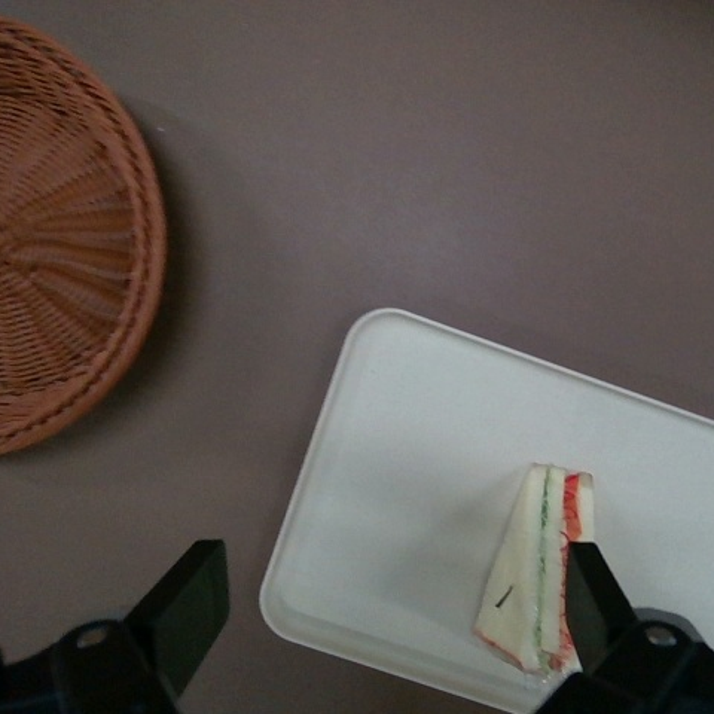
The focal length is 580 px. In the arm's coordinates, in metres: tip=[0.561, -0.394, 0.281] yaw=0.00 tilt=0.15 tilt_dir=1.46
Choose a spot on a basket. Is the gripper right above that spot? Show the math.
Basket: at (64, 223)
Spot straight below the gripper: (420, 426)
Error right in the picture ~ -0.254 m
Error up in the picture ~ 0.150 m
Picture right, in the arm's axes = (cos(yaw), sin(yaw)) = (cos(0.00), sin(0.00)) = (1.000, 0.000)
Picture up, in the arm's axes = (-sin(yaw), cos(yaw)) = (0.000, 1.000)
Move = error right * picture right + error up * picture up = -0.254 * (1.000, 0.000) + 0.150 * (0.000, 1.000) = (-0.254, 0.150) m
Target = tip + move = (0.561, -0.394) + (-0.254, 0.150) = (0.307, -0.244) m
Length of the move = sqrt((-0.254)**2 + 0.150**2) = 0.295 m
Lined up (within 0.02 m)? 0.295 >= 0.02, so no
